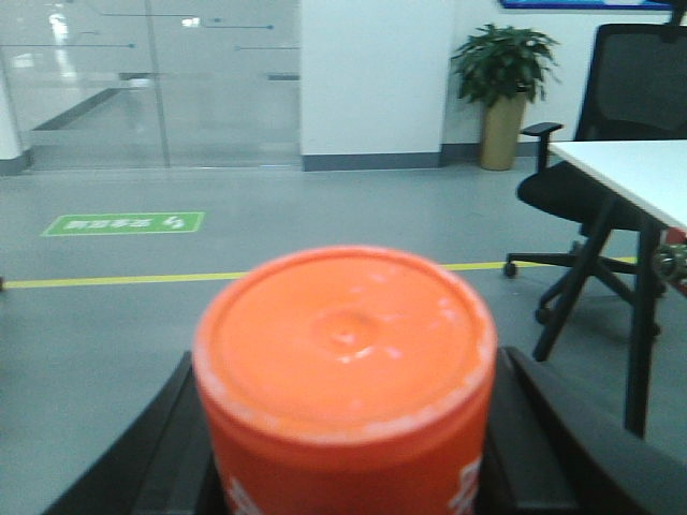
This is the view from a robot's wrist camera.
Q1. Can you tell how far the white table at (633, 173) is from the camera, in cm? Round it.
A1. 125 centimeters

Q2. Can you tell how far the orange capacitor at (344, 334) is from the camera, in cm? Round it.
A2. 8 centimeters

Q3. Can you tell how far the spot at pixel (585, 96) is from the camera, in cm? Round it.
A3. 213 centimeters

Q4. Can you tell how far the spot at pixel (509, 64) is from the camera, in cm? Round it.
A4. 325 centimeters

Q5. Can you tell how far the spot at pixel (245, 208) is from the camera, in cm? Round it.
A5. 299 centimeters

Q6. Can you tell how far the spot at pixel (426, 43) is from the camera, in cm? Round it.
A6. 338 centimeters

